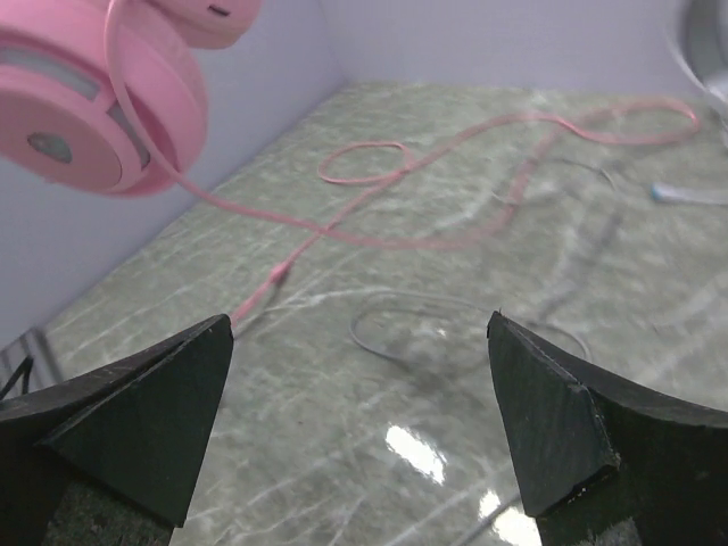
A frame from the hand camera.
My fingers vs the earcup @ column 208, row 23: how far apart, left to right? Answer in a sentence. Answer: For the fingers to line up with the earcup @ column 208, row 23, the hand should shift 6.8 centimetres to the left.
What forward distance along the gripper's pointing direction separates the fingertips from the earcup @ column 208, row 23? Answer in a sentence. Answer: The forward offset of the earcup @ column 208, row 23 from the gripper's fingertips along the tool axis is 12.8 centimetres.
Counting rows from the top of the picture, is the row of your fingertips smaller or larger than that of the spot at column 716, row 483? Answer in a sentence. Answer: The row number is smaller for the fingertips.
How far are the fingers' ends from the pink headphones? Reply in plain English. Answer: Straight-line range from the fingertips to the pink headphones: 12.3 centimetres.
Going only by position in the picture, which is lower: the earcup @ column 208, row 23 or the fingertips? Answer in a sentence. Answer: In the picture, the fingertips appear lower than the earcup @ column 208, row 23.
